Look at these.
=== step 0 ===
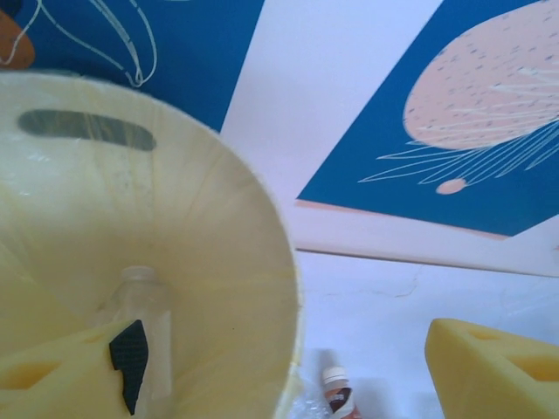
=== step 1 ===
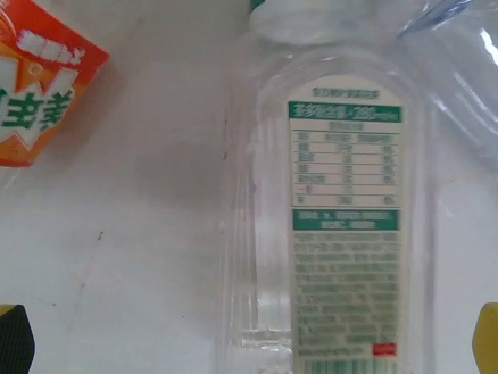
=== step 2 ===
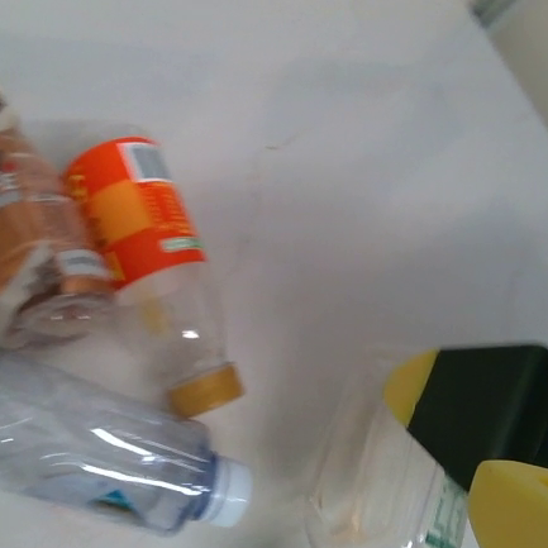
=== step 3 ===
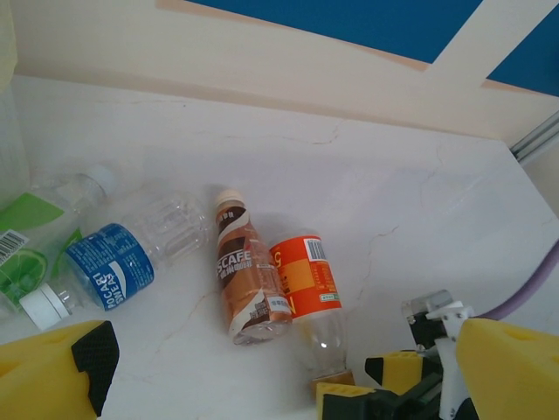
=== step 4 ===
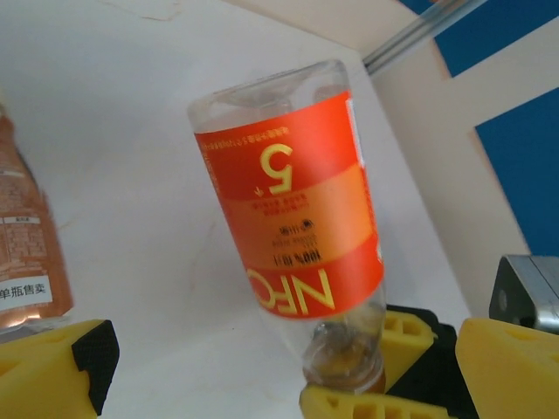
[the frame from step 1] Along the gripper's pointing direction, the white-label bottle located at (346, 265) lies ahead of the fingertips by 0.014 m.
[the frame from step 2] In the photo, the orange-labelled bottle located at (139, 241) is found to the left of the gripper.
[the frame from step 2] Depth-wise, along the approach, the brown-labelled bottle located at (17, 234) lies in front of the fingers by 0.143 m.
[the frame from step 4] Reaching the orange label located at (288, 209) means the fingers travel 0.001 m to the right, 0.022 m up and 0.033 m forward.
